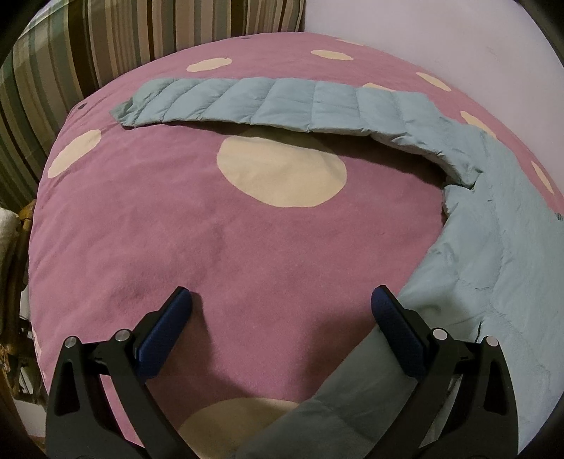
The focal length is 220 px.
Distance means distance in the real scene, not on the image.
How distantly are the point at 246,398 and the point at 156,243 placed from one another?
0.101m

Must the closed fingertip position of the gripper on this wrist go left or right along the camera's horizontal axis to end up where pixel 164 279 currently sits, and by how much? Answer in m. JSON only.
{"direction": "left", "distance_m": 0.065}

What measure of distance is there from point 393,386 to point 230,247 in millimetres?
110

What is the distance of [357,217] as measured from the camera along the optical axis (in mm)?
134

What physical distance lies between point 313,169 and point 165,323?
0.137 meters

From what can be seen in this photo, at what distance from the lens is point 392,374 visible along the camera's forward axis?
7.0 centimetres

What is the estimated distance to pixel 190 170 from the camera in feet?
0.497

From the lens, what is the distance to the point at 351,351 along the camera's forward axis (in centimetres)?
8.7

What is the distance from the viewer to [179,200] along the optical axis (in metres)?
0.136

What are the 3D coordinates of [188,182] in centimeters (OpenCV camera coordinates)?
(-6.7, -3.4, 14.4)

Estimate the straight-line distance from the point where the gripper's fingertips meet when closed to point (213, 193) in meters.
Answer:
0.076

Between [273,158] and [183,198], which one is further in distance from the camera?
[273,158]

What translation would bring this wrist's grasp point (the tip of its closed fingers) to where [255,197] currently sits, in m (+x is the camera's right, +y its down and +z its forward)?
(-0.017, -0.056, 0.008)

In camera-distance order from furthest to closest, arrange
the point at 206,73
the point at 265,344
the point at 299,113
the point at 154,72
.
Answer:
1. the point at 154,72
2. the point at 206,73
3. the point at 299,113
4. the point at 265,344

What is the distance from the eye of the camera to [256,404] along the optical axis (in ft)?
0.253

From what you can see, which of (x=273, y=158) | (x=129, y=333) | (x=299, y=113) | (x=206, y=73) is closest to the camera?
(x=129, y=333)

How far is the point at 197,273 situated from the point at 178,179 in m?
0.078

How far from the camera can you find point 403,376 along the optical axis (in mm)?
68

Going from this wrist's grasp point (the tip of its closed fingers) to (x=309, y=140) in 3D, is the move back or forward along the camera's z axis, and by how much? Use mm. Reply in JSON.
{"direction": "forward", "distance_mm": 45}

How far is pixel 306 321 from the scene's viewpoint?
0.329 feet

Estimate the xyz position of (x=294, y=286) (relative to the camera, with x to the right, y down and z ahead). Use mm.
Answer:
(6, 29, 109)

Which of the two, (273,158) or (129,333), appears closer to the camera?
(129,333)

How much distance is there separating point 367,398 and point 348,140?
192 millimetres

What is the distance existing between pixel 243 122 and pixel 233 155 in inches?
1.45

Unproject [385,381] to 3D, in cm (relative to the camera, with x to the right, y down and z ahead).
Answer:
(4.5, 6.5, 6.9)

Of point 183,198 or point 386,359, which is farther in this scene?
point 183,198

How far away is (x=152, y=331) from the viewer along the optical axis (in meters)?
0.068
